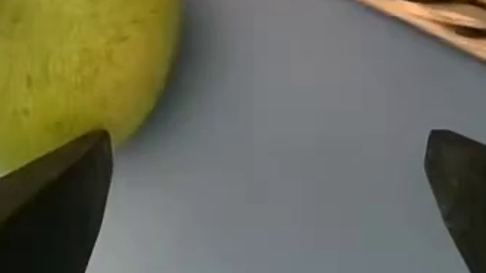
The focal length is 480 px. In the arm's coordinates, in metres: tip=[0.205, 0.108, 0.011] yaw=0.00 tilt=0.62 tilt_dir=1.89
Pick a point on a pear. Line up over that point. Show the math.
Pear: pixel (6, 16)
Going straight down, the gripper lands at: (281, 161)
Offset right in the picture ≈ -0.055 m
Offset up in the picture ≈ 0.030 m
Picture right, in the arm's axes = (cos(yaw), sin(yaw)) = (cos(0.00), sin(0.00)) = (1.000, 0.000)
Picture up, in the arm's axes = (-sin(yaw), cos(yaw)) = (0.000, 1.000)
Move = offset right · picture right + offset up · picture up = -0.055 · (1.000, 0.000) + 0.030 · (0.000, 1.000) = (-0.055, 0.030) m
Target = tip + move = (0.205, 0.108) + (-0.055, 0.030) = (0.150, 0.138) m
Length of the move = √((-0.055)² + 0.030²) = 0.063 m
Lined up already (within 0.02 m)? 0.063 ≥ 0.02, so no
